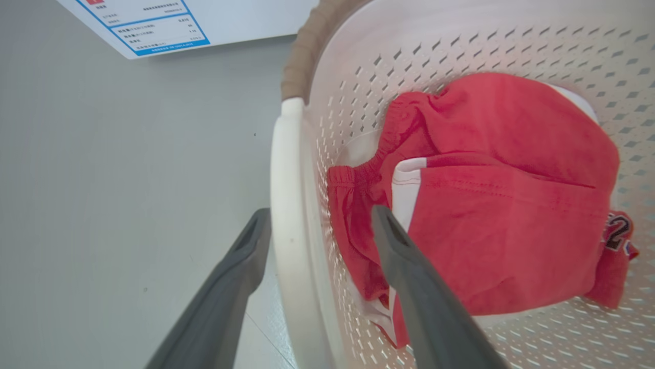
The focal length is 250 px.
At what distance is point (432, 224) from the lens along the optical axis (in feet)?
0.54

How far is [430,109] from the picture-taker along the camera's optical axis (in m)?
0.18

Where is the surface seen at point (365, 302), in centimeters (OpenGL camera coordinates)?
(3.2, -8.7, -20.3)

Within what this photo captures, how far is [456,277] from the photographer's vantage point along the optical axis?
0.534 feet

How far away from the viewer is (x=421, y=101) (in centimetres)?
18.3

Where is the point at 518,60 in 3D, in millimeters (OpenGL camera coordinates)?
(137, 96, -172)

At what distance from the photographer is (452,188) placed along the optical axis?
0.511 ft

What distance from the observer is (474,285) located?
0.16m

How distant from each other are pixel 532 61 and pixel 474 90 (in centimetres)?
4.5

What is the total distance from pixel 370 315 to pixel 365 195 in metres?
0.10

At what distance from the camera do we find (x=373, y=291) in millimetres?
200

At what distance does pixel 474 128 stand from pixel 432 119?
0.03 m

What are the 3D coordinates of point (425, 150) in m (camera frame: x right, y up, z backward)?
(0.073, 0.033, -0.183)

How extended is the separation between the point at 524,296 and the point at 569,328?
7.6 centimetres

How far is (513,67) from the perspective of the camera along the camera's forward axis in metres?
0.18

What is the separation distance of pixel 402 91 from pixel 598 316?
249 millimetres

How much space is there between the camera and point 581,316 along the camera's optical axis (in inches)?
7.82

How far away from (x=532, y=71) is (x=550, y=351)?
21.1cm
